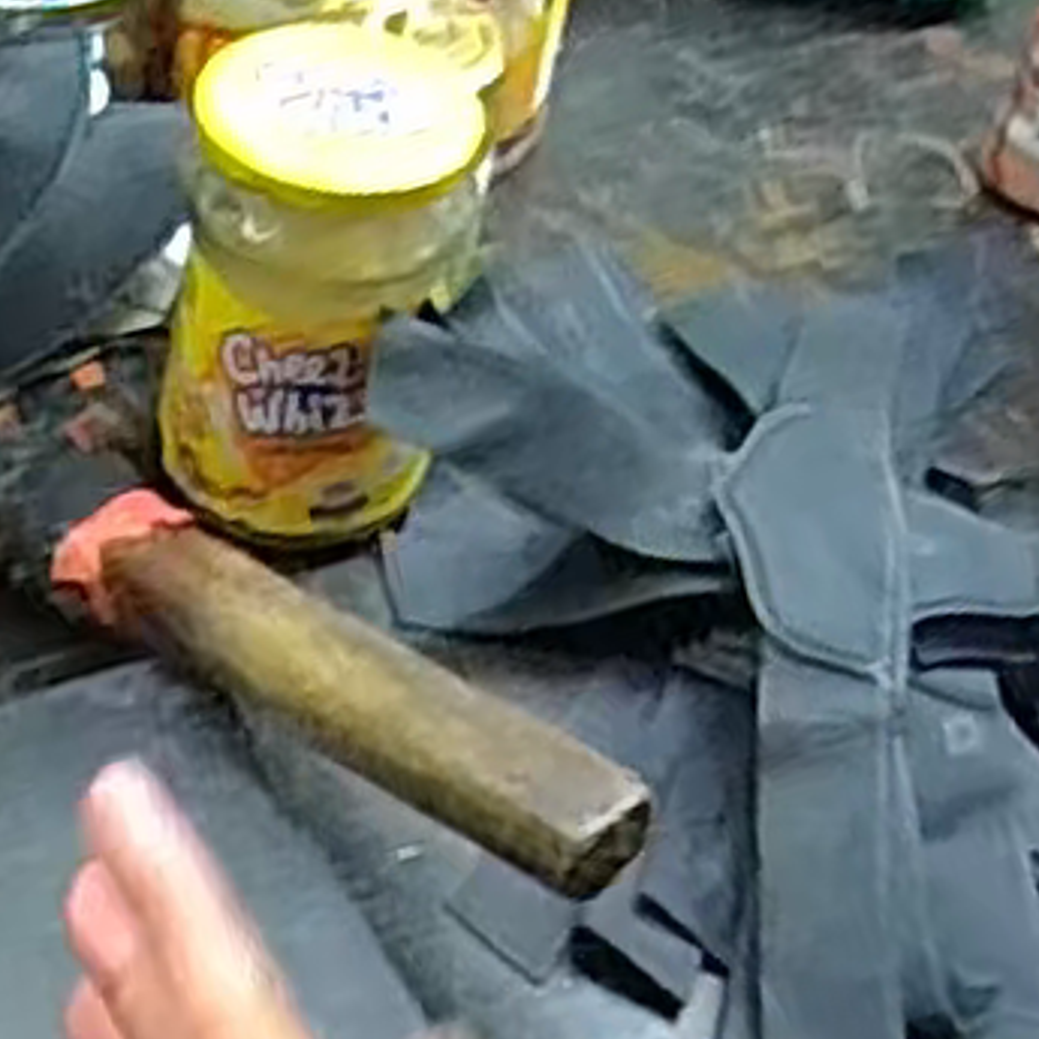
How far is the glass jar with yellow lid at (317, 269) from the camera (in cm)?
57.5
